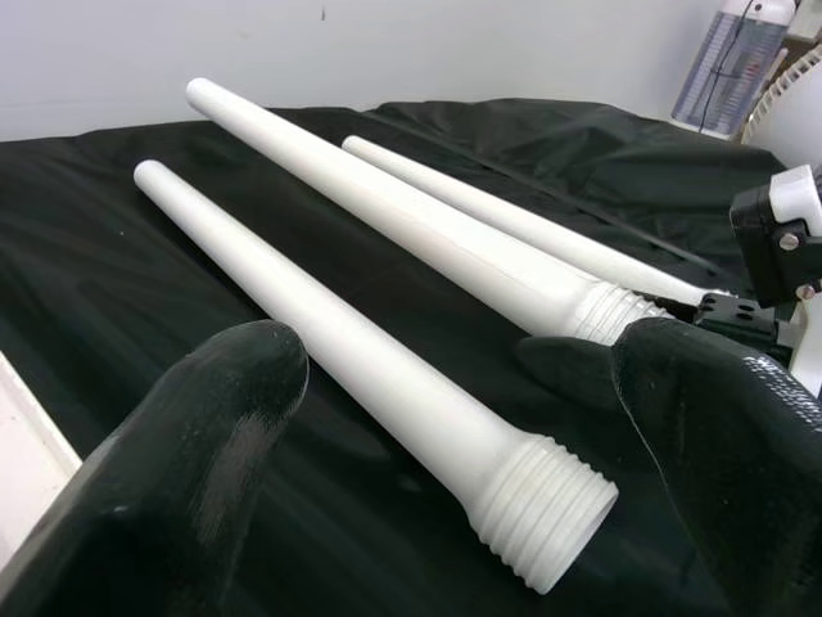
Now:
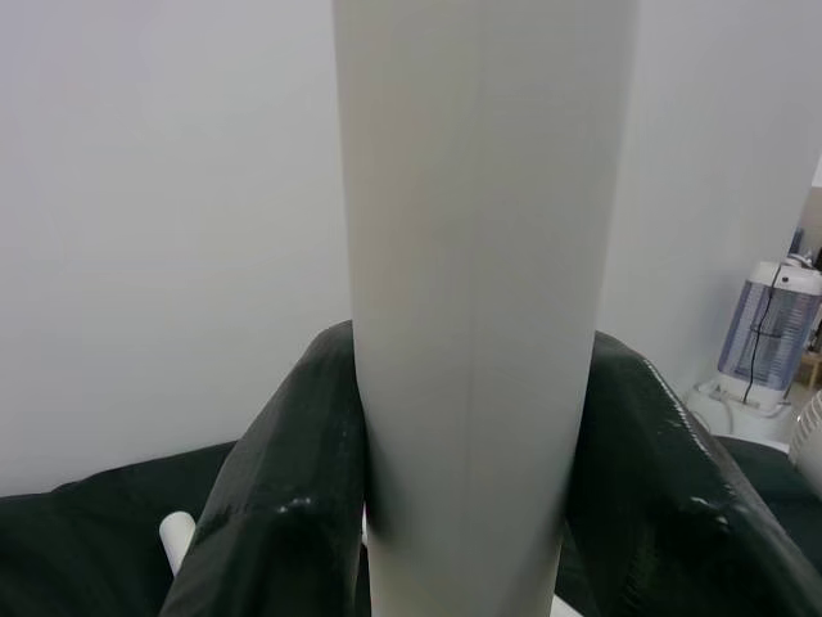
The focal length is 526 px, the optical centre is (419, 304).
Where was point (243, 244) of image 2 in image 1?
out of view
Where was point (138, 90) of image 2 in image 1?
out of view
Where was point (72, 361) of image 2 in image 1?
out of view
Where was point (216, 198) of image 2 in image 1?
out of view
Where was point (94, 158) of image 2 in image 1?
out of view
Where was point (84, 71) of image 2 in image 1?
out of view
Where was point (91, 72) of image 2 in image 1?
out of view
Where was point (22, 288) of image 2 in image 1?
out of view
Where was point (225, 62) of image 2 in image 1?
out of view
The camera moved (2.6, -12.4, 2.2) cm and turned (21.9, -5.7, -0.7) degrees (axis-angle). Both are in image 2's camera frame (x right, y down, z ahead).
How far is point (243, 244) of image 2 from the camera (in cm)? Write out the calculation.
In image 1: out of view, so can't triangulate
Depth by eye ≈ 53.5 cm
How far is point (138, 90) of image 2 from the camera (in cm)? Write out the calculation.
In image 1: out of view, so can't triangulate
Depth by eye ≈ 43.1 cm
